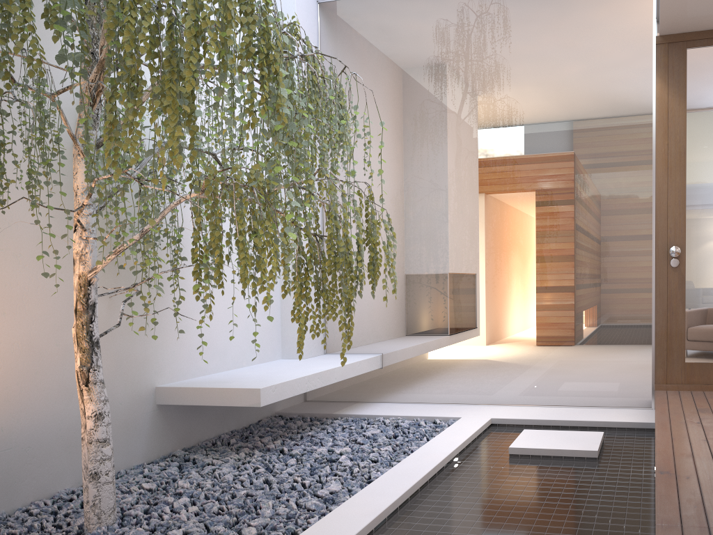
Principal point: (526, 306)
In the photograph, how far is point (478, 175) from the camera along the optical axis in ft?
14.4

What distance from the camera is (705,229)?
4.04 meters

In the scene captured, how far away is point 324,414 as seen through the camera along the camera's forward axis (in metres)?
4.31

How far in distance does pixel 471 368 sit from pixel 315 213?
7.00 ft

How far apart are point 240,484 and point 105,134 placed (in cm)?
183

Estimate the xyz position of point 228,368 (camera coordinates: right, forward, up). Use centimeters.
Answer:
(-195, 392, -41)

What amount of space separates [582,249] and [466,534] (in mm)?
2425

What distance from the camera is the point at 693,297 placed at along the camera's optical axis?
407cm

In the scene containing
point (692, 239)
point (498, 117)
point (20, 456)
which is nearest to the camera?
point (20, 456)

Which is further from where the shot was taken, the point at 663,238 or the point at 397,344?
the point at 397,344

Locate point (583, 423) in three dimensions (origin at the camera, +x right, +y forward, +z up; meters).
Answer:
(0.42, 3.88, -0.77)

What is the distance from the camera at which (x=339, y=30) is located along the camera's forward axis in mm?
4569

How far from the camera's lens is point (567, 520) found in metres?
2.39

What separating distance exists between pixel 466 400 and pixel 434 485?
5.37ft

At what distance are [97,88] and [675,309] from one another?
3400 millimetres

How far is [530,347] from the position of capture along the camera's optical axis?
434 cm

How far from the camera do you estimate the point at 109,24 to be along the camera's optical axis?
1547 millimetres

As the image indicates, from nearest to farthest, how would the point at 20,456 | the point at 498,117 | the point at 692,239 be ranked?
the point at 20,456 → the point at 692,239 → the point at 498,117

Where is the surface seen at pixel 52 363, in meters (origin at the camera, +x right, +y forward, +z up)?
(-2.21, 2.77, -0.27)

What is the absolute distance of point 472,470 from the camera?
306 cm

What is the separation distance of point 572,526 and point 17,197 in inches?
112

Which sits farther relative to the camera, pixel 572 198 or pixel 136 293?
pixel 572 198

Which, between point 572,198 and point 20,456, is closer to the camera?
point 20,456
